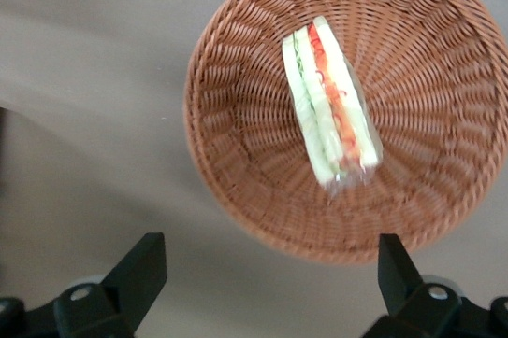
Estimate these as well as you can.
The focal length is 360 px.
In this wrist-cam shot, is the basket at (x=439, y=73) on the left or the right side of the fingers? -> right
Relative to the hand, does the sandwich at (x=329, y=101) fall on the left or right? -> right
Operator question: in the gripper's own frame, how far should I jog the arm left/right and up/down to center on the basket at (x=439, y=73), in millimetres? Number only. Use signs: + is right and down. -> (146, -69)
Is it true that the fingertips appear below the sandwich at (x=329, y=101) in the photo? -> yes
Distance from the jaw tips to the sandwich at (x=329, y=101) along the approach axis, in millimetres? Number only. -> 121
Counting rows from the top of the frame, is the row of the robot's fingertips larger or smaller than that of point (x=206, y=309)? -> smaller
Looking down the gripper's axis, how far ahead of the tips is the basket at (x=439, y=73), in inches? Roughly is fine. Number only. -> 8
